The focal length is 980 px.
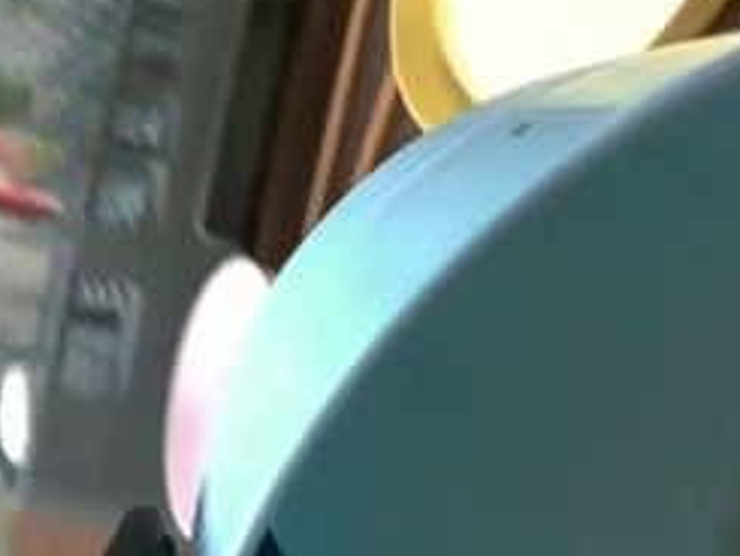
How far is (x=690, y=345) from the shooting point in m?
0.130

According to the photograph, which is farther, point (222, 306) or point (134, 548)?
point (222, 306)

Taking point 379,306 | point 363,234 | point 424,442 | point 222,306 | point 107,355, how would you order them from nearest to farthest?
point 379,306 → point 363,234 → point 424,442 → point 222,306 → point 107,355

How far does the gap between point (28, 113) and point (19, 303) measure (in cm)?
21.1

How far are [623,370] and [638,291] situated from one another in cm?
1.1

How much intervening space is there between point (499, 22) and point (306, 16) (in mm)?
212

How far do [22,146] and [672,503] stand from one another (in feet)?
3.267

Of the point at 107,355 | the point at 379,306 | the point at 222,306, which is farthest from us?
the point at 107,355

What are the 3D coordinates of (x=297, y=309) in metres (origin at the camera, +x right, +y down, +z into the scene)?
(-0.007, 0.003, 0.097)

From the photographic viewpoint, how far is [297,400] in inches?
3.09

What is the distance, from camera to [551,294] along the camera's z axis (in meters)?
0.119

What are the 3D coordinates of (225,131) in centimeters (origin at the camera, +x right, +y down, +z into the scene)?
(-8.2, -8.3, 54.7)

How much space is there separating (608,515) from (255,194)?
43.9cm

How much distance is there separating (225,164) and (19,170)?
56.7 cm

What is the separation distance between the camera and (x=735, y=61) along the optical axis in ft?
0.249

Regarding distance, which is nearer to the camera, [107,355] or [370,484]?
[370,484]

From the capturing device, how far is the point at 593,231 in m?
0.117

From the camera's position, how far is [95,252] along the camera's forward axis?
51.5cm

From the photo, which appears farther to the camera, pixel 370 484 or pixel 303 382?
pixel 370 484

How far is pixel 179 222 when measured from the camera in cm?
53.6

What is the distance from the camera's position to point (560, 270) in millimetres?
118

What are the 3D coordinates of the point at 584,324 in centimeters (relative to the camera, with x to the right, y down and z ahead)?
(2.4, 0.5, 12.3)

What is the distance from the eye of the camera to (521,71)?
34.5cm
